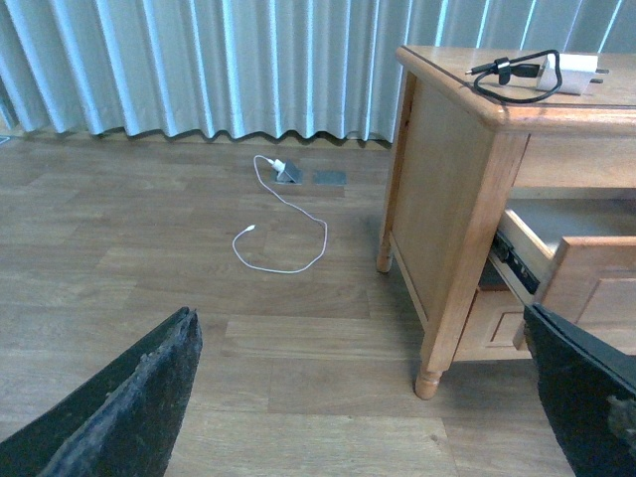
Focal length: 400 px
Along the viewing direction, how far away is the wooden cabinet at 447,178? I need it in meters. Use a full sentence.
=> Relative to the camera, the wooden cabinet at 447,178 sits at a depth of 0.549 meters.
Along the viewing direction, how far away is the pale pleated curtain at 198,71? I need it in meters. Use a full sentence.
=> Relative to the camera, the pale pleated curtain at 198,71 sits at a depth of 1.584 meters.
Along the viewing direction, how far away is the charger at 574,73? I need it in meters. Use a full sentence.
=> Relative to the camera, the charger at 574,73 sits at a depth of 0.411 meters.
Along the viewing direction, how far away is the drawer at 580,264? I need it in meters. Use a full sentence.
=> Relative to the camera, the drawer at 580,264 sits at a depth of 0.370 meters.
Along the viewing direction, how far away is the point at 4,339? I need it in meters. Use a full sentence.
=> Relative to the camera, the point at 4,339 sits at a depth of 0.798 meters.
